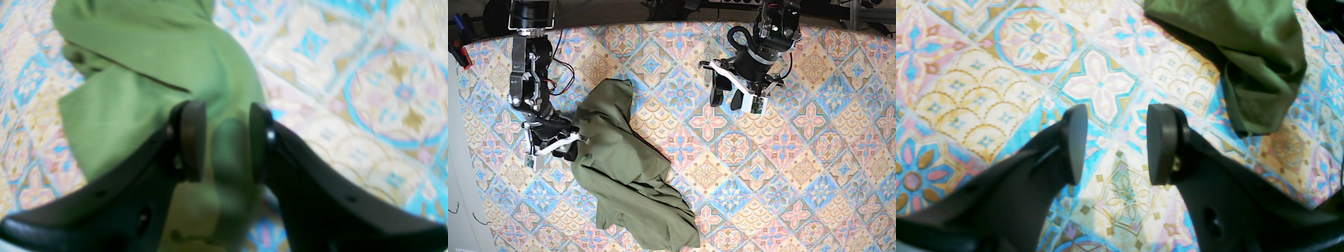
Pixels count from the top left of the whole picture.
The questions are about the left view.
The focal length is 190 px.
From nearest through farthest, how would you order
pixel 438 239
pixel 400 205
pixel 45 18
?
pixel 438 239
pixel 400 205
pixel 45 18

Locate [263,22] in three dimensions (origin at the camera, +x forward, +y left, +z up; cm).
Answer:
(21.1, -4.3, 11.5)

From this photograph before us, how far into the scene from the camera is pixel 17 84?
331 millimetres

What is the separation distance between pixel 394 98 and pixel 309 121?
6.9 cm

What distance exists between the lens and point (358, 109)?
0.165 meters

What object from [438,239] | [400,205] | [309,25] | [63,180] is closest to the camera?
[438,239]

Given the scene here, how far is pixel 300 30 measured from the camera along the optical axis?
0.195 meters

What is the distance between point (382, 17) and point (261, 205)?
20.3cm

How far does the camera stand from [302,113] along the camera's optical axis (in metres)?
0.177

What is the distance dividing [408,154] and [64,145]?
38.0cm

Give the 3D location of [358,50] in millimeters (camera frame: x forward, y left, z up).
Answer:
(174, -123, 69)

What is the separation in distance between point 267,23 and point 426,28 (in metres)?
0.139

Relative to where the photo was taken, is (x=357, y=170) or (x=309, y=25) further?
(x=309, y=25)

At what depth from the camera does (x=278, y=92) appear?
188 mm

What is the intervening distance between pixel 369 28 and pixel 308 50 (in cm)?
5.5

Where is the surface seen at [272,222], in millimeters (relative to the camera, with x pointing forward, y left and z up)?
(164, -41, -82)

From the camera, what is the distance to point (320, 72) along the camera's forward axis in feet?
0.590

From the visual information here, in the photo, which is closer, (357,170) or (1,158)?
(357,170)

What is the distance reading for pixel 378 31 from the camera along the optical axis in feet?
0.567

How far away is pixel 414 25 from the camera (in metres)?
0.165

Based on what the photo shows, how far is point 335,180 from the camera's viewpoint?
61 mm

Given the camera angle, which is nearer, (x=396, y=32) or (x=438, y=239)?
(x=438, y=239)

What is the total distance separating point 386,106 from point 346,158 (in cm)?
5.5
